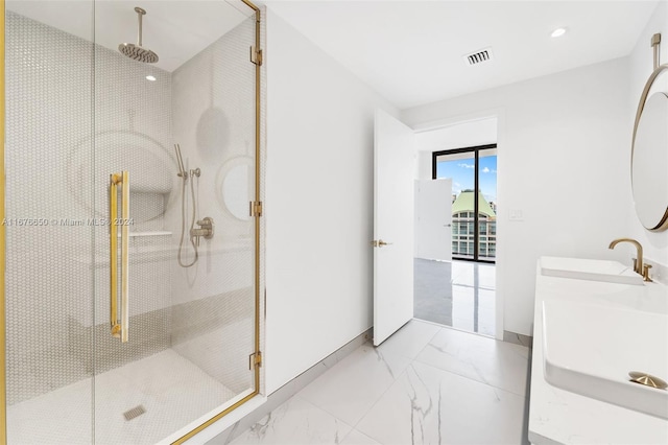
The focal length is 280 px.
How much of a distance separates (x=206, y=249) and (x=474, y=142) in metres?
6.03

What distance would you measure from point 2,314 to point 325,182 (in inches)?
67.4

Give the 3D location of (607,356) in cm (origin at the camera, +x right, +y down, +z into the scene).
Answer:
(75, 37, 77)

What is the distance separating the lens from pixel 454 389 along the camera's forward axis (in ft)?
6.36

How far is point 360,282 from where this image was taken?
8.48 feet

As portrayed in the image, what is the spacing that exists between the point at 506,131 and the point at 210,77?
2480 millimetres

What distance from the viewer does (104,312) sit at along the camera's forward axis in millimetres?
1249

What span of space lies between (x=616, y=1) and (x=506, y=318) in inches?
92.0

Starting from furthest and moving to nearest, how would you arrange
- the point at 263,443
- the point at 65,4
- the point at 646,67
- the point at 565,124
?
the point at 565,124
the point at 646,67
the point at 263,443
the point at 65,4

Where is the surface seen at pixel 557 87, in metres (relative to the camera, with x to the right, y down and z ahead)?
(1.87, -1.13, 2.37)

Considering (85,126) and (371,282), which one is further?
(371,282)

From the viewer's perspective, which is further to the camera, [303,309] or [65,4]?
[303,309]

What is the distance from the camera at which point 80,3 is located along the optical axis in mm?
1149

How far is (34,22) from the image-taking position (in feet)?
3.47

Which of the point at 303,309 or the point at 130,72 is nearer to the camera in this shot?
the point at 130,72

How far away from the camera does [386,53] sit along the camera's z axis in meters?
2.13

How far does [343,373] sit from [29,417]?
1.68m

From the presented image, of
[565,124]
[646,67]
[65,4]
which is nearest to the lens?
[65,4]

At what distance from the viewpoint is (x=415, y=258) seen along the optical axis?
6.57m

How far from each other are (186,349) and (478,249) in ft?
20.7

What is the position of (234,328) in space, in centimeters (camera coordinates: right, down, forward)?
(-60, 63, 170)

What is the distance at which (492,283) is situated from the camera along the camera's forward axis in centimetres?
470

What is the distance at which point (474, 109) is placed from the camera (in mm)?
2758
